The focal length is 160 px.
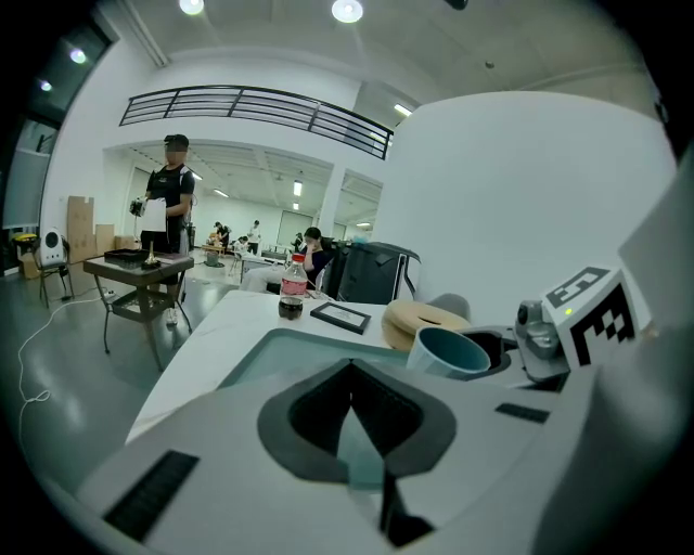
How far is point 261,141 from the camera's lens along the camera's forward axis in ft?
6.49

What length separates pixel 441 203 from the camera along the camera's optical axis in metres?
1.50

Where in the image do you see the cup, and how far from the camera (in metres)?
[448, 355], 0.160 metres

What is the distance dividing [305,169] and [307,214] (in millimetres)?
2032

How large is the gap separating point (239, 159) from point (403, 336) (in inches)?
171.63

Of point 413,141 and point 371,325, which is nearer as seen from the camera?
point 371,325

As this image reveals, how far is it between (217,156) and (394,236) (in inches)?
158.13

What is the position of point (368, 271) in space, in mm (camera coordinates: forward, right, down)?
(1331, 166, -61)

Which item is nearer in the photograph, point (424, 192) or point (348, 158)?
point (424, 192)

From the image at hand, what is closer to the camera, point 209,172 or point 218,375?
point 218,375

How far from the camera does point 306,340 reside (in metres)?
0.30

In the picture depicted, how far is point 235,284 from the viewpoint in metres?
2.82

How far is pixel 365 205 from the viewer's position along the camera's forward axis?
170.73 inches

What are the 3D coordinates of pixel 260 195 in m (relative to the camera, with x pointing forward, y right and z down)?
(4.440, -2.721, -2.611)

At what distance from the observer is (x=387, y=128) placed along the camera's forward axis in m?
2.52

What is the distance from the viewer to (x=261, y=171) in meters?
3.14

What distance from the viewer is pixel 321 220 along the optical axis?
8.441ft

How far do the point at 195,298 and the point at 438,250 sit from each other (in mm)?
3053
